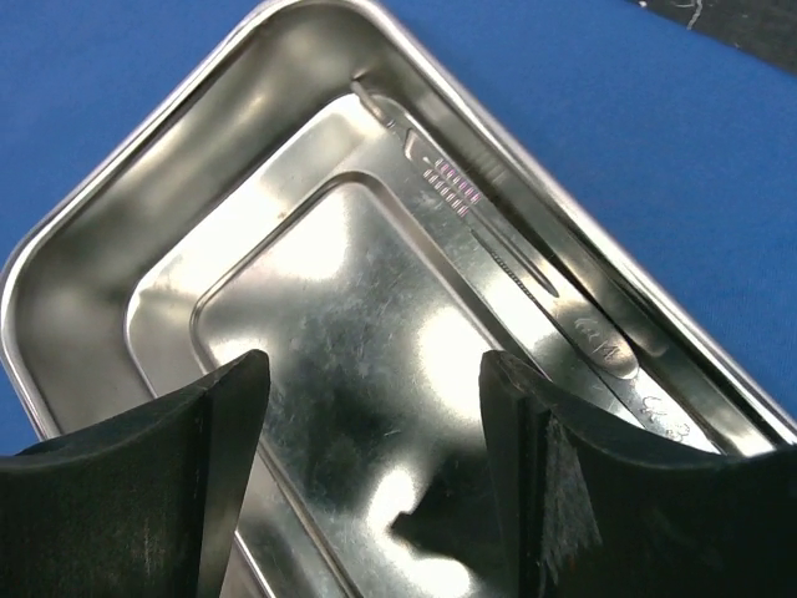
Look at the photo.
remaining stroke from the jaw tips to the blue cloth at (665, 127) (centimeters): 5.3
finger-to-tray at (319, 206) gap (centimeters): 6.5
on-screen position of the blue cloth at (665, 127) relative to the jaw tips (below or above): above
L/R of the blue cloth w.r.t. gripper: right
